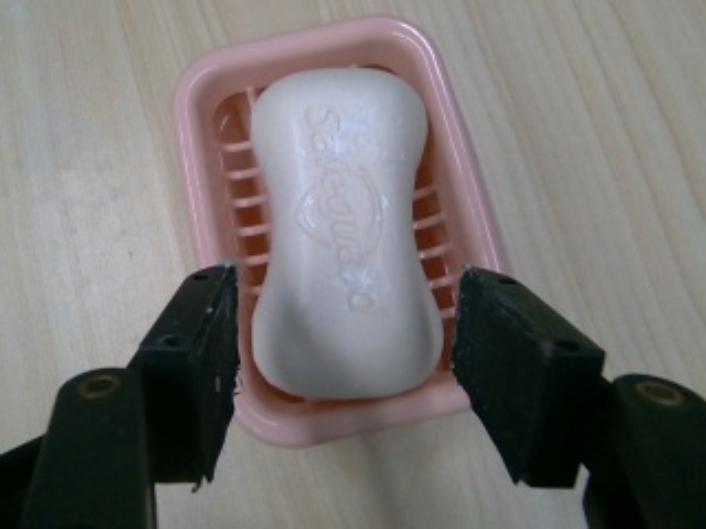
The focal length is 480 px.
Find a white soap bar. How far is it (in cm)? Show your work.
Pixel: (347, 333)
Edge pixels: (346, 69), (346, 397)
Size in pixels = 397 - 69 = 328 px
True size: about 8.7 cm
Depth = focal length * true size / size in pixels = 480 * 8.7 / 328 = 12.7 cm
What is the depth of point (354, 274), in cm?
11.8
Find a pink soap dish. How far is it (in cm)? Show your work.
Pixel: (376, 40)
Edge pixels: (300, 31), (388, 427)
Size in pixels = sqrt((388 - 300)^2 + (427 - 31)^2) = 406 px
True size: about 11.9 cm
Depth = focal length * true size / size in pixels = 480 * 11.9 / 406 = 14.1 cm
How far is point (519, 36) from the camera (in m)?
0.18
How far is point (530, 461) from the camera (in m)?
0.07
